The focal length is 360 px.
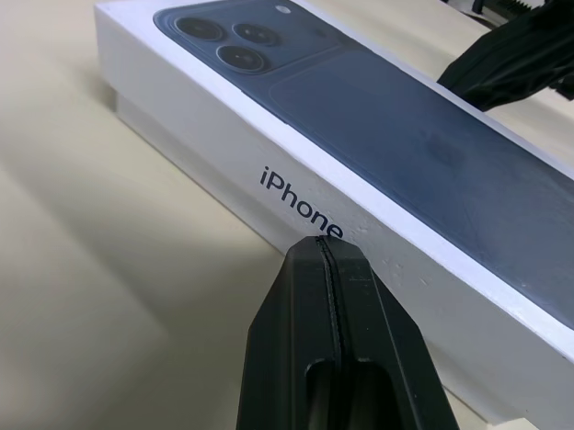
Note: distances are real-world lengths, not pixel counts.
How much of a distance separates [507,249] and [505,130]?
0.081 meters

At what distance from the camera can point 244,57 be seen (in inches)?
4.56

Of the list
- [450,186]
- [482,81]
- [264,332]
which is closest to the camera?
[264,332]

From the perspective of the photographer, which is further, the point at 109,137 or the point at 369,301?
the point at 109,137

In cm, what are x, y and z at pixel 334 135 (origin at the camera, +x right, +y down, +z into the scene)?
(1.3, -2.2, 10.2)

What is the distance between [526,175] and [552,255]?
0.044 m

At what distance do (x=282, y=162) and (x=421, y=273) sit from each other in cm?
4.5

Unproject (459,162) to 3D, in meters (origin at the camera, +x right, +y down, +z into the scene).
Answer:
(0.056, -0.017, 0.117)

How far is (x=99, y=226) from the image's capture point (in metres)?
0.106

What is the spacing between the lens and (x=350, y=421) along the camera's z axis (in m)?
0.060

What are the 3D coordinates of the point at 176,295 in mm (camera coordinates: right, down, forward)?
(-31, 22, 100)

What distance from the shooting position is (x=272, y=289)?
0.248 feet

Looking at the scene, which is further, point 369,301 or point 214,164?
point 214,164

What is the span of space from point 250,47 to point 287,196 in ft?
0.190

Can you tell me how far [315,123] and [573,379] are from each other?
0.285 ft

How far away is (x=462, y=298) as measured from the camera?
0.084 m

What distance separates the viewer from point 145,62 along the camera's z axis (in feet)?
0.351

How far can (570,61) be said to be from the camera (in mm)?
158

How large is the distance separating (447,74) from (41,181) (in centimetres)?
18.1

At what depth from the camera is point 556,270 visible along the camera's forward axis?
0.094 metres

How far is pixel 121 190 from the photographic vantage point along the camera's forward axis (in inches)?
4.64

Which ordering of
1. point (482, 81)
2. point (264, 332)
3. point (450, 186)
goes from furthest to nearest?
point (482, 81)
point (450, 186)
point (264, 332)

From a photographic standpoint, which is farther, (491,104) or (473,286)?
(491,104)
